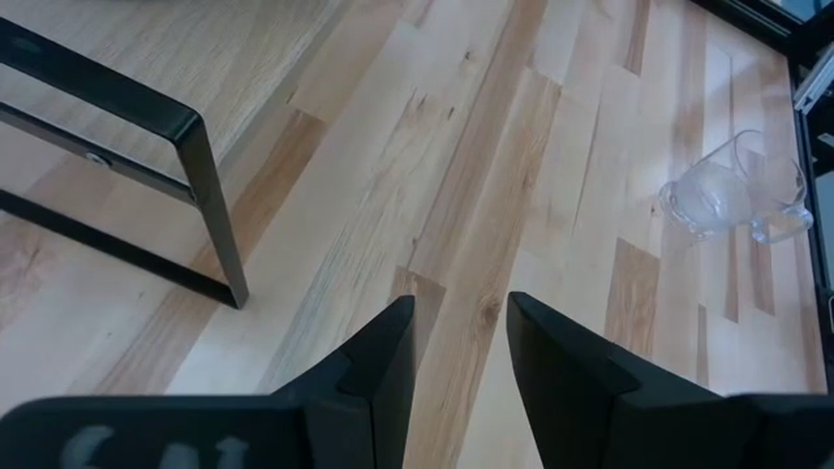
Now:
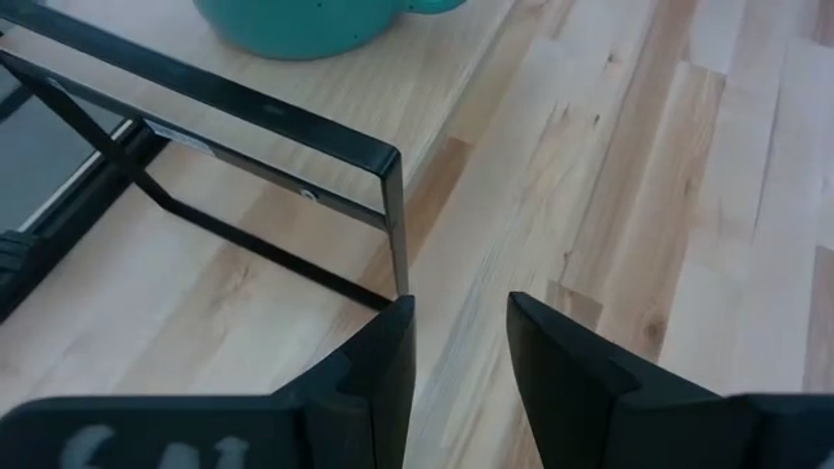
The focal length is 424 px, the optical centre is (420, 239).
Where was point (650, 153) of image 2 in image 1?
[496, 148]
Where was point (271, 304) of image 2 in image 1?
[72, 291]
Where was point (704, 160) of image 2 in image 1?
[539, 160]
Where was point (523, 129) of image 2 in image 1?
[380, 114]
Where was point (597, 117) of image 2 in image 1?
[451, 111]
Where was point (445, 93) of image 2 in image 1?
[276, 61]
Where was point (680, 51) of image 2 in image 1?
[526, 58]
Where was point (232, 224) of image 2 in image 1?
[16, 194]
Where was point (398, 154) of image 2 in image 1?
[198, 120]
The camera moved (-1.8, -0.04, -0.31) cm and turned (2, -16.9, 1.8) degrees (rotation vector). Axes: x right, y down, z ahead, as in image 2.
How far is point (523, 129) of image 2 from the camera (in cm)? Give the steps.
Same point in image 1: (380, 114)
Lens distortion: small
With the camera's turn undone = (380, 114) rotated by (-2, 16.9, -1.8) degrees = (502, 128)
Shift in x = 502 - 523 = -21 px
Pixels from centre = 502 - 420 = 82 px
Depth = (focal length * move right - pixels from centre * move ahead) / shift = (424 * (-1.8) - 82 * (-0.31)) / (-21) = (-763.2 - (-25.42)) / (-21) = -737.78 / (-21) = 35.1 cm
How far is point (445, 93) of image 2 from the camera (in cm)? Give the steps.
Same point in image 1: (276, 61)
Lens distortion: small
With the camera's turn undone = (276, 61) rotated by (-2, 16.9, -1.8) degrees = (402, 90)
Shift in x = 402 - 445 = -43 px
Pixels from centre = 402 - 420 = -18 px
Depth = (focal length * move right - pixels from centre * move ahead) / shift = (424 * (-1.8) - (-18) * (-0.31)) / (-43) = (-763.2 - 5.58) / (-43) = -768.78 / (-43) = 17.9 cm
